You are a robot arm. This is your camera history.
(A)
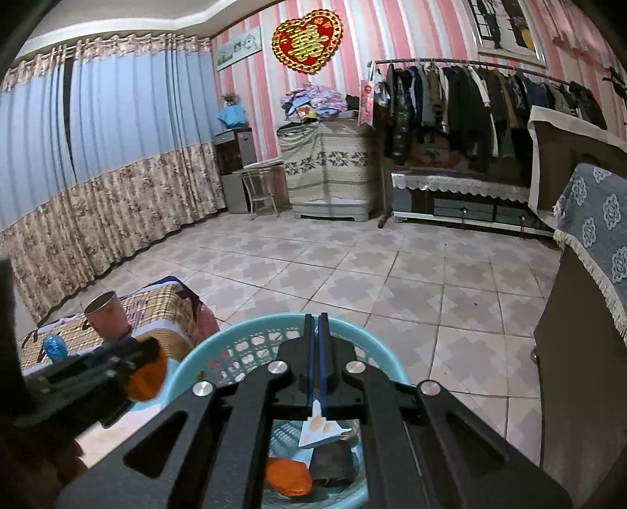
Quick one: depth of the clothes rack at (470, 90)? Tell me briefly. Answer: Roughly 3 ft from the viewpoint.
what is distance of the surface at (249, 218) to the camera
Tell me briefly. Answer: The depth is 8 ft.
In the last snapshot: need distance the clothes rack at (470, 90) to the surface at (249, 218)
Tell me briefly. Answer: Around 8 ft.
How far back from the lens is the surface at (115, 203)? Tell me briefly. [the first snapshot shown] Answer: I'd estimate 6 ft.
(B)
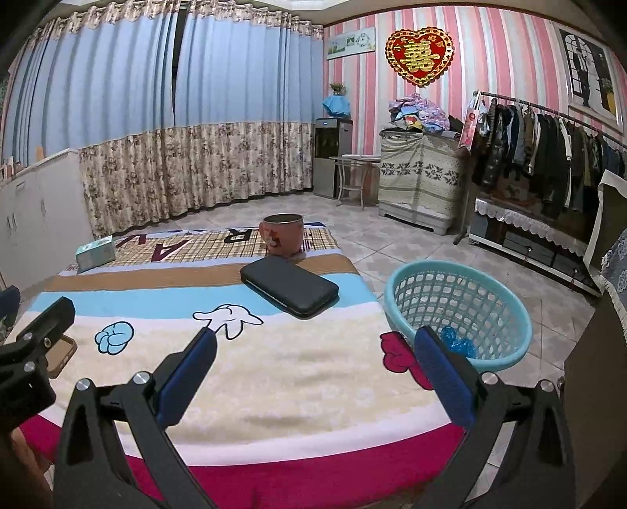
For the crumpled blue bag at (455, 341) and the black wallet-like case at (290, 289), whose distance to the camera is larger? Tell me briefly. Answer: The crumpled blue bag is further.
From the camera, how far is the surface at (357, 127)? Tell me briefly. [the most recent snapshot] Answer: 9 ft, roughly.
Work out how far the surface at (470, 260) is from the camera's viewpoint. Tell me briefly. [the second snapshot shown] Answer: Approximately 5 ft.
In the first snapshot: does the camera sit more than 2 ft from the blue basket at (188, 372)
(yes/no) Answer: No
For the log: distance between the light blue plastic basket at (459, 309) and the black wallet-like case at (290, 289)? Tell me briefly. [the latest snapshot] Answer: 1 ft or so.
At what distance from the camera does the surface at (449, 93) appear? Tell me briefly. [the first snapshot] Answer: Depth: 4 ft.
